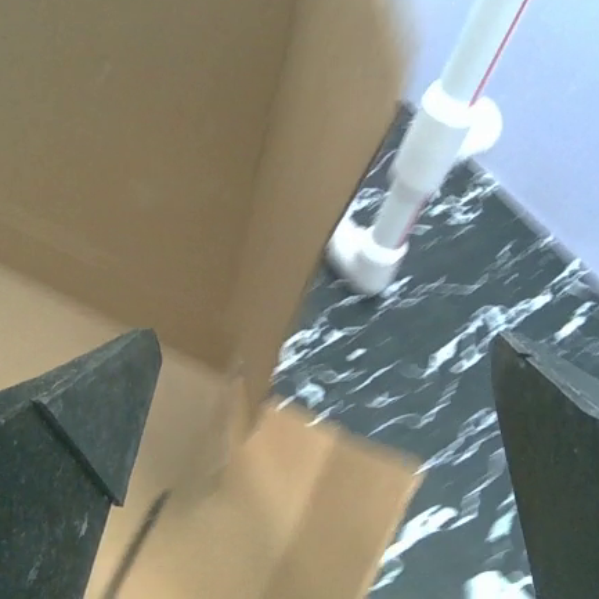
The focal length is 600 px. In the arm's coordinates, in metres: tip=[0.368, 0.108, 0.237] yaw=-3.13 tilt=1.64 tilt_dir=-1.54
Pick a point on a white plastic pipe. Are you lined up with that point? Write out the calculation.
White plastic pipe: at (455, 129)
Where the gripper would land if lowered vertically: (229, 563)
Offset right in the image ≈ 0.085 m
Offset up in the image ≈ 0.202 m
Image right, in the arm's axes = (cos(yaw), sin(yaw)) = (cos(-3.13), sin(-3.13)) = (-1.000, -0.012)
Image up, in the arm's axes = (-sin(yaw), cos(yaw)) = (0.012, -1.000)
Move = offset right × image right + offset up × image up = 0.085 × (-1.000, -0.012) + 0.202 × (0.012, -1.000) = (-0.083, -0.203) m
Goal = tip + move = (0.368, 0.108) + (-0.083, -0.203) = (0.285, -0.095) m
Length of the move = √((-0.083)² + (-0.203)²) = 0.219 m
Lined up (within 0.02 m)? 0.219 ≥ 0.02, so no
